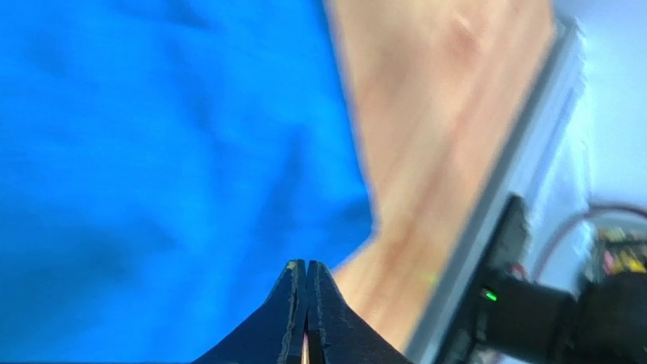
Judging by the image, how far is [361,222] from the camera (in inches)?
10.37

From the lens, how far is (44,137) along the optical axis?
0.135 m

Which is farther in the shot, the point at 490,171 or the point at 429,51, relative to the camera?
the point at 490,171

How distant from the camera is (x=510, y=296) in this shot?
1.282ft

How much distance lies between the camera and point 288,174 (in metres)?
0.215

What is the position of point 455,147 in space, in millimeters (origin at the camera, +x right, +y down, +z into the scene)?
(89, -23, 347)

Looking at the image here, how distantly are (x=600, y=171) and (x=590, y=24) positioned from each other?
234 millimetres

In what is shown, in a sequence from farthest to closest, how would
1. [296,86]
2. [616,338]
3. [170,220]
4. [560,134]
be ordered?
1. [560,134]
2. [616,338]
3. [296,86]
4. [170,220]

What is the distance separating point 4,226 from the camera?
0.130 meters

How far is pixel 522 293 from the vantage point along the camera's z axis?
389mm

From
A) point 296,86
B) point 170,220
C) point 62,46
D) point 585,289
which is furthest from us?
point 585,289

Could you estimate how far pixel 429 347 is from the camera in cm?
35.6

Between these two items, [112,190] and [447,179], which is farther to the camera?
[447,179]

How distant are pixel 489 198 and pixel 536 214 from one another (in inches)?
5.10

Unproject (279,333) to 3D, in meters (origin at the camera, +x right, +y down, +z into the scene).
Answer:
(-0.008, 0.027, 0.090)

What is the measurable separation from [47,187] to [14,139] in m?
0.016

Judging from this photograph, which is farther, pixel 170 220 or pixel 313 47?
pixel 313 47

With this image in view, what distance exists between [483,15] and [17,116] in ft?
0.998

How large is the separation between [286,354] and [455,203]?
30.0cm

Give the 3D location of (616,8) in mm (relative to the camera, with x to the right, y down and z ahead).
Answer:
(286, -169, 510)

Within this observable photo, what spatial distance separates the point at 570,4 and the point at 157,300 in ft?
1.680

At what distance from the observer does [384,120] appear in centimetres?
27.1
